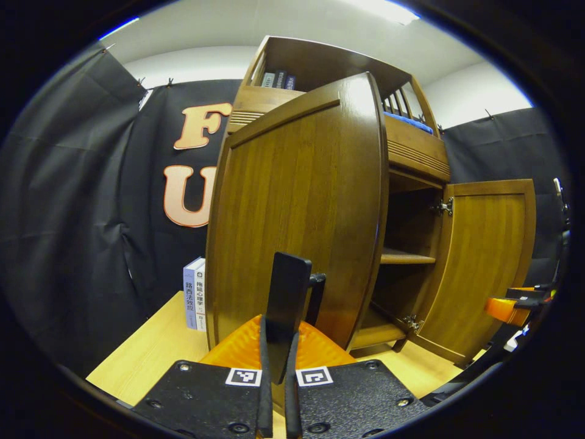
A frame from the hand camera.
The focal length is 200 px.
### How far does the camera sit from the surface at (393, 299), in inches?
21.2

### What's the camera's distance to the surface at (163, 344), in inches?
12.8

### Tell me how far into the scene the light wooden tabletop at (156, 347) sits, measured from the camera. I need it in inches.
11.9

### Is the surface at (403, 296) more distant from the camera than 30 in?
no

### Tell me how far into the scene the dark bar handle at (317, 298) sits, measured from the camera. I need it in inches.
5.4

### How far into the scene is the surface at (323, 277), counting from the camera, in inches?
5.5

